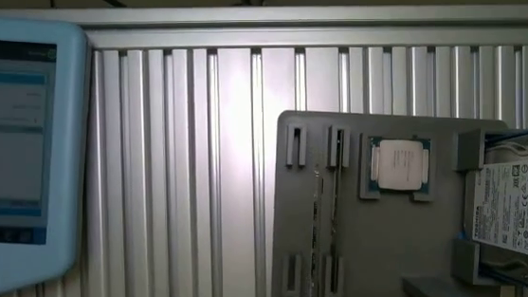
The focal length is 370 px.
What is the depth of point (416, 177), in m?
0.318
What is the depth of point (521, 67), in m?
0.342
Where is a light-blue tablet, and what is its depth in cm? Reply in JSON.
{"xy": [33, 61], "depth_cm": 30.1}
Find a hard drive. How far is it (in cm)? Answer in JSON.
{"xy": [526, 198], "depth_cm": 24.3}
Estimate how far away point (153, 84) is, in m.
0.335
